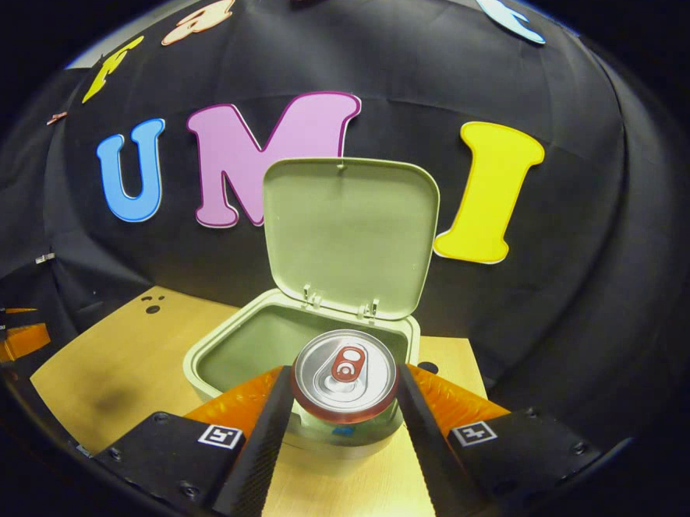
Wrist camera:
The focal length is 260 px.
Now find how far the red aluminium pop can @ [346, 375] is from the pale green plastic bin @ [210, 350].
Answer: 6.8 in
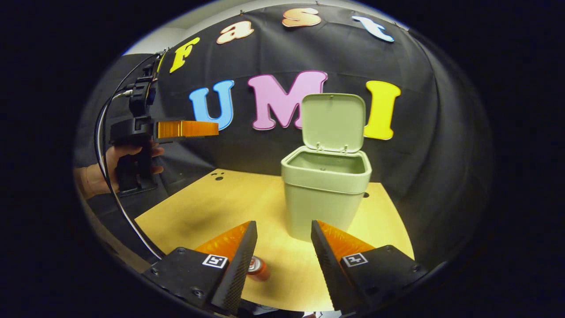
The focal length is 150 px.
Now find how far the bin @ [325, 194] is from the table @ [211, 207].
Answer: 20.8 in
